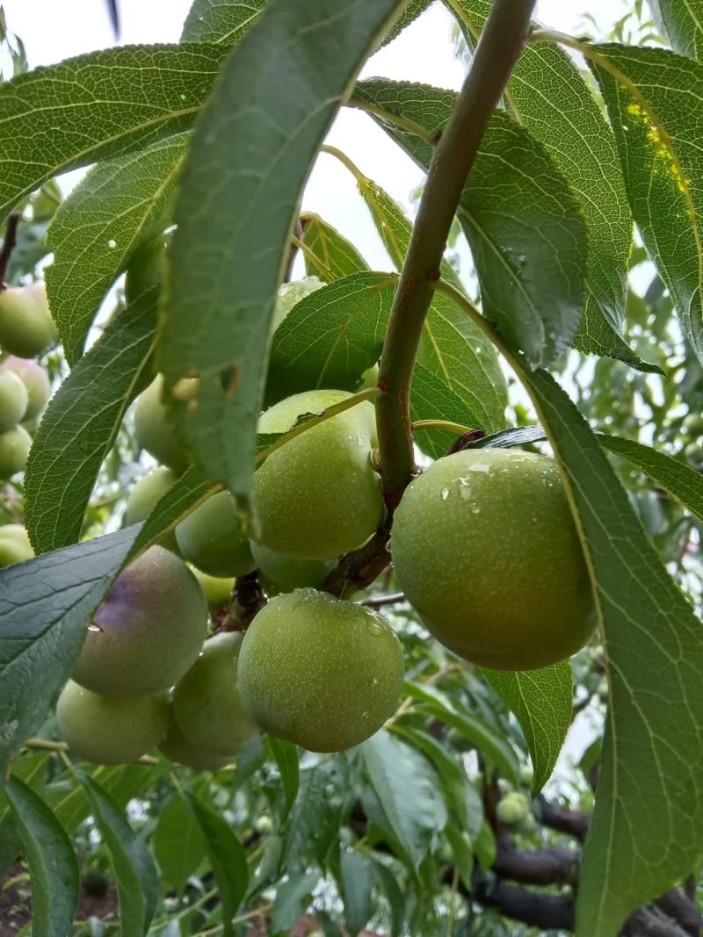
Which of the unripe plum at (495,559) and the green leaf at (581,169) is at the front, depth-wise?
The unripe plum

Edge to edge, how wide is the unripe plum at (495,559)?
4.3 centimeters

